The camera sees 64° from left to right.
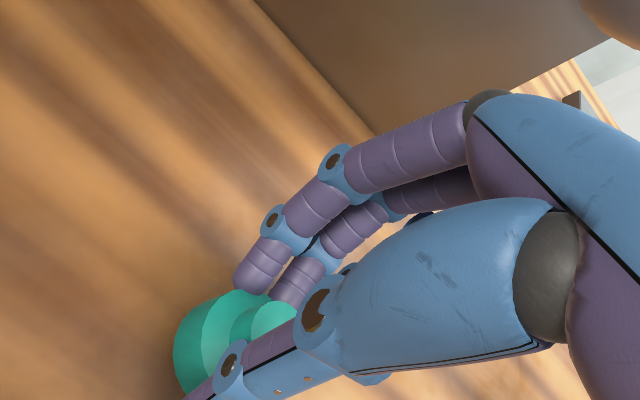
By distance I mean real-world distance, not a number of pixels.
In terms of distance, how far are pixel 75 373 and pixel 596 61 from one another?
4034mm

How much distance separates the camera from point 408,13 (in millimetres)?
250

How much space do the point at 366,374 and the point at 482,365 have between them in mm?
214

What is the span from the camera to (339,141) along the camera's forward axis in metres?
0.28

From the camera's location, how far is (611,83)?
102.17 inches

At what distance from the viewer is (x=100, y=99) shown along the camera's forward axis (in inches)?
7.59

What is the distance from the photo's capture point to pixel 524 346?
88mm

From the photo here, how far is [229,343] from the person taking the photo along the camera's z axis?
0.17 metres

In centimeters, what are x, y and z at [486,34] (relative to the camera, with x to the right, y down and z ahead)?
(8.0, -7.9, 24.5)

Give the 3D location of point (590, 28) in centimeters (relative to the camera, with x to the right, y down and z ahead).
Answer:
(12.1, -7.6, 22.8)

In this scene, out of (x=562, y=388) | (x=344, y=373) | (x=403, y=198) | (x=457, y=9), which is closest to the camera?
(x=344, y=373)

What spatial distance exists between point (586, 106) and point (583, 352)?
23.07 inches

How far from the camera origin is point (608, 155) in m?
0.09

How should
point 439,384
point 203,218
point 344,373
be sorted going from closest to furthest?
1. point 344,373
2. point 203,218
3. point 439,384

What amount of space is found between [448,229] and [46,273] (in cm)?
12.9

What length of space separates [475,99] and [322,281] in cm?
6.2

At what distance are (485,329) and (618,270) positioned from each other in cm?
2.4

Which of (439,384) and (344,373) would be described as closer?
(344,373)

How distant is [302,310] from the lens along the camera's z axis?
0.13 meters

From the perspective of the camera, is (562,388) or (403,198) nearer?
(403,198)

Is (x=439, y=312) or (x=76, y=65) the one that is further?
(x=76, y=65)

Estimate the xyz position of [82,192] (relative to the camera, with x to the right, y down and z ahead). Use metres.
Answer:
(-0.082, -0.003, 0.176)

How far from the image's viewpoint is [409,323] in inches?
3.79
